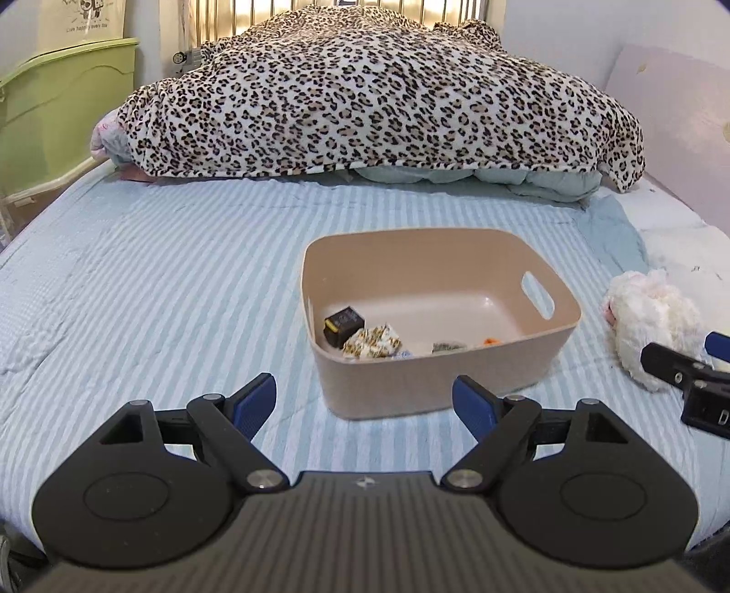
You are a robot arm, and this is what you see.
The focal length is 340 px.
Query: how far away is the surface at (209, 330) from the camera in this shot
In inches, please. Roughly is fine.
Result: 16
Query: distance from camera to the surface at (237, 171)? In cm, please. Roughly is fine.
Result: 74
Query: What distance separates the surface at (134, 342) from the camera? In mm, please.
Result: 385
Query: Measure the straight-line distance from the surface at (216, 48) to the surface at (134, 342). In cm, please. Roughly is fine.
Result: 133
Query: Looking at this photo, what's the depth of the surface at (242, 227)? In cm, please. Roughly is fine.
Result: 61
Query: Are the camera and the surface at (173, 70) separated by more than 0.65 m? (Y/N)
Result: Y
